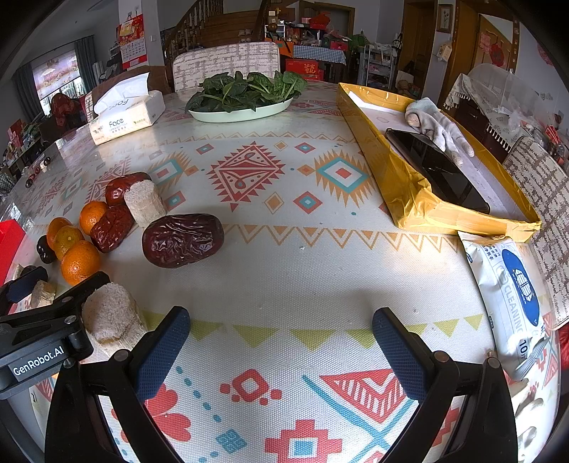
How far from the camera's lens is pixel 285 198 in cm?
17.0

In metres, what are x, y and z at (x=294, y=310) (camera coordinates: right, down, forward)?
(0.007, 0.035, 0.117)

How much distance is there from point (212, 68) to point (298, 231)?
81.4 cm

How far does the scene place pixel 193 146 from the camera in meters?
0.23

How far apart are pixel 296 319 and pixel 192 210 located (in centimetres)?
11.5

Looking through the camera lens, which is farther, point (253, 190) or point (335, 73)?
point (335, 73)

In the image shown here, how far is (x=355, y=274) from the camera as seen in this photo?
130 millimetres

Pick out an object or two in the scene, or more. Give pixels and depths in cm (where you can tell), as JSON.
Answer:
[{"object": "yellow tray", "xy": [409, 189], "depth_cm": 12.8}, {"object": "dark red date", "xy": [182, 239], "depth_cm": 11.3}, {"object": "wipes pack", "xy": [509, 296]}]

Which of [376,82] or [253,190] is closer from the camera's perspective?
[253,190]

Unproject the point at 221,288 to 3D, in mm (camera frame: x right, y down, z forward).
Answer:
(-35, 25, 124)

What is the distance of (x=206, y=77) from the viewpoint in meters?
0.60

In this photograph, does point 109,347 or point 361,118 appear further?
point 361,118

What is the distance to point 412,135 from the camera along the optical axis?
0.23 meters

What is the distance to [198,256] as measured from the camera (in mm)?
121

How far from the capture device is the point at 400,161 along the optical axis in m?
0.13

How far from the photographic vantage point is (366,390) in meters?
0.09

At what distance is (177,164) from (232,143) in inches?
2.65

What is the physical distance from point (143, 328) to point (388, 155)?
20.2 cm
